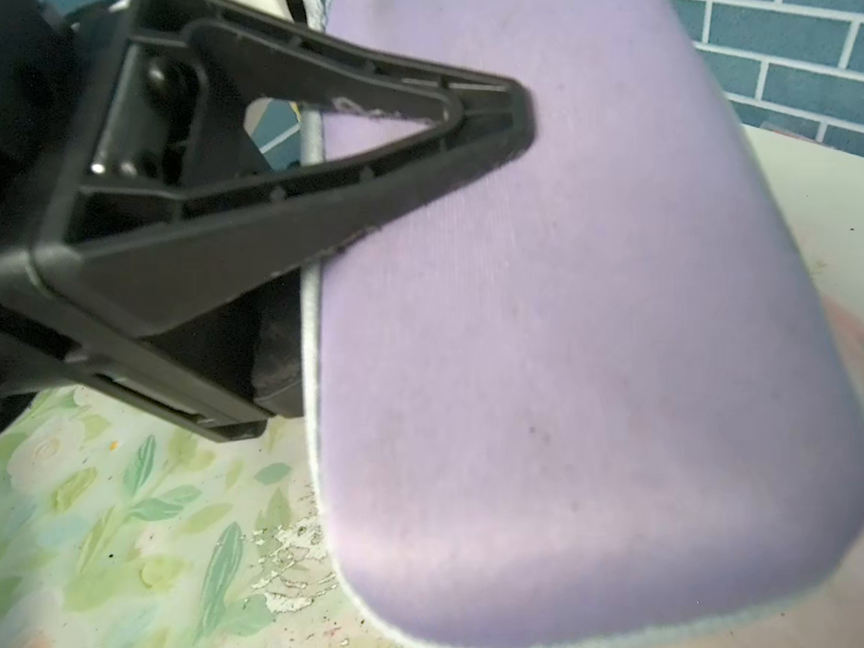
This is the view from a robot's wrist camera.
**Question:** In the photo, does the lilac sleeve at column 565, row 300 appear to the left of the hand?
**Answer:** No

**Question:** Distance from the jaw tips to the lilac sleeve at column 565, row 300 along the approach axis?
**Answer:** 1.0cm

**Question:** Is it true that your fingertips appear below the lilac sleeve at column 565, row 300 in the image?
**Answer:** Yes

